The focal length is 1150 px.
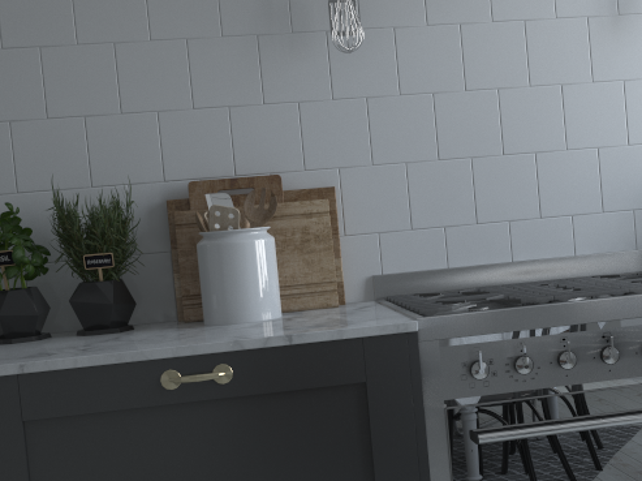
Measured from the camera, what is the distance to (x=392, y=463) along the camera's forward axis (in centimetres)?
225

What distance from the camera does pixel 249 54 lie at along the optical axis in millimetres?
2829

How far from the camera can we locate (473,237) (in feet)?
9.46

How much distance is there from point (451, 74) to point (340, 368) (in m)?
0.96

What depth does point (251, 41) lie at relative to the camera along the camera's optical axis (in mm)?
2830

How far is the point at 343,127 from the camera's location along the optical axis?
285cm

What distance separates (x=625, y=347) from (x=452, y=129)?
813mm

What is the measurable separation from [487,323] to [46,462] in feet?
2.87

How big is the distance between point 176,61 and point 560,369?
1191mm

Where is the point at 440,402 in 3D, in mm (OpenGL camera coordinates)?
(236, -319, -2264)

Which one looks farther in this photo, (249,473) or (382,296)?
(382,296)

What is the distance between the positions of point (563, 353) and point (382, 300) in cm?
64

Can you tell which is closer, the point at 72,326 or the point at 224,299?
the point at 224,299

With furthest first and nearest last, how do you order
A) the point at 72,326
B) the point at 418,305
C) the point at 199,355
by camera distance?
the point at 72,326
the point at 418,305
the point at 199,355

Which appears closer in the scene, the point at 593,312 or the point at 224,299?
the point at 593,312

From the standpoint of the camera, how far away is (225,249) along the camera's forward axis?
8.40 feet

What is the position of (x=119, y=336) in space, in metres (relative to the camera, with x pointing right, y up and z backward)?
(-0.43, -0.21, -2.53)

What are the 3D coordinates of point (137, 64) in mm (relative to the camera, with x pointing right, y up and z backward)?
(-429, 414, -2806)

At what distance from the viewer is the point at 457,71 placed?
288cm

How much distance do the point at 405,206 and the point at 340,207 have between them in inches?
6.4

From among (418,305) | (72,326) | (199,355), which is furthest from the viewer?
(72,326)

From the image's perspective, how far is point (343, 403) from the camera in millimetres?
2247

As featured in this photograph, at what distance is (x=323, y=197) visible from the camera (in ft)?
9.25
